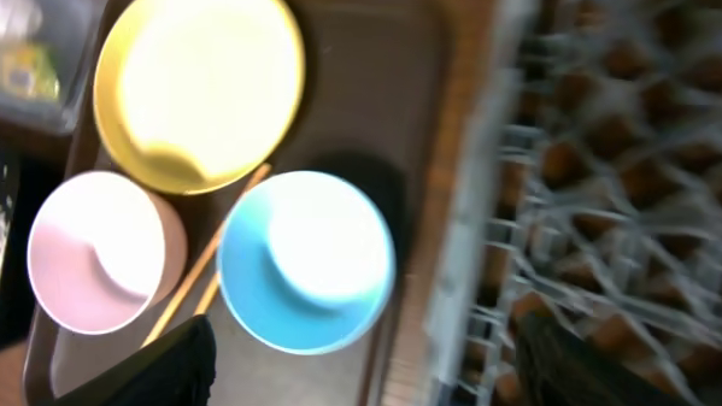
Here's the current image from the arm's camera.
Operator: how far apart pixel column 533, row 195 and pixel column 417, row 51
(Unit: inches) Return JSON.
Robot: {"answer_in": 5.4}
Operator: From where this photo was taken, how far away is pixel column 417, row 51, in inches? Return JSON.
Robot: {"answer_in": 11.7}
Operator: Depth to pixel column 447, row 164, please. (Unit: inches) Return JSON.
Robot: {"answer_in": 11.5}
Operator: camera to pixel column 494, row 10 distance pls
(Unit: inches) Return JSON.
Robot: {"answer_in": 11.5}
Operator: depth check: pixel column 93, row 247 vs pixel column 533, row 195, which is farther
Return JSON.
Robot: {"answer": "pixel column 93, row 247"}
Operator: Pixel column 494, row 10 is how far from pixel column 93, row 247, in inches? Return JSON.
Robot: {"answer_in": 14.8}
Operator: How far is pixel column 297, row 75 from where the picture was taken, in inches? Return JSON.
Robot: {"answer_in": 11.8}
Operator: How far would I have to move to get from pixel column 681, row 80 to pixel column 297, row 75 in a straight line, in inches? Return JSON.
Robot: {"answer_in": 10.4}
